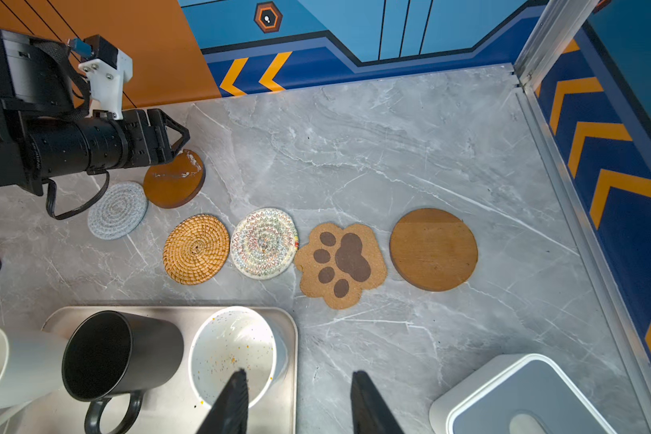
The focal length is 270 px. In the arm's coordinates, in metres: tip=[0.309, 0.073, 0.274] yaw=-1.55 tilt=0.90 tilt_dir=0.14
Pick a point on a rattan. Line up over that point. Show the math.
Rattan: pixel (196, 248)
Where the gripper would land: (334, 367)
Gap right in the image ~ -0.205 m
Gap up in the image ~ 0.157 m
Image right, in the arm's axes = (cos(yaw), sin(yaw)) = (cos(-1.55), sin(-1.55)) = (0.021, -1.000)
Image up, in the arm's axes = (-sin(yaw), cos(yaw)) = (1.000, 0.021)
Move = gap right * image right + gap up * image up = -0.205 * (0.021, -1.000) + 0.157 * (1.000, 0.021) = (0.153, 0.208) m
Goal = tip + move = (0.309, 0.073) + (0.153, 0.208) = (0.462, 0.281) m
Length of the move = sqrt(0.153**2 + 0.208**2) = 0.258 m
Lined up to begin with (within 0.02 m)? 0.258 >= 0.02, so no
